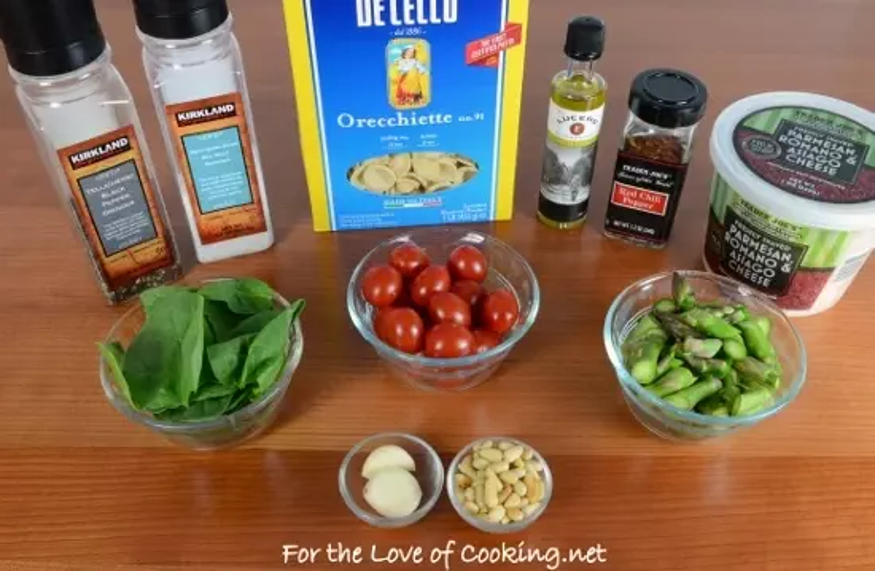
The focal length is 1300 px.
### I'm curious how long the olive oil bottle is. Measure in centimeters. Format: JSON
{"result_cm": 13.8}

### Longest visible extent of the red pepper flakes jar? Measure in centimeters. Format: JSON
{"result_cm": 11.3}

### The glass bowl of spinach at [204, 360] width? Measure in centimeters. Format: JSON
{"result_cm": 11.7}

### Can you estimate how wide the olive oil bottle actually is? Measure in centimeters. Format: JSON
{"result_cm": 3.3}

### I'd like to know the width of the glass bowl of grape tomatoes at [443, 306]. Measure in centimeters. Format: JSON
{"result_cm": 11.7}

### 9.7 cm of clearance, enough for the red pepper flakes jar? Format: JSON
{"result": true}

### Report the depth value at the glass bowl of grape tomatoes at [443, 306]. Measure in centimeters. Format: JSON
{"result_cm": 77.8}

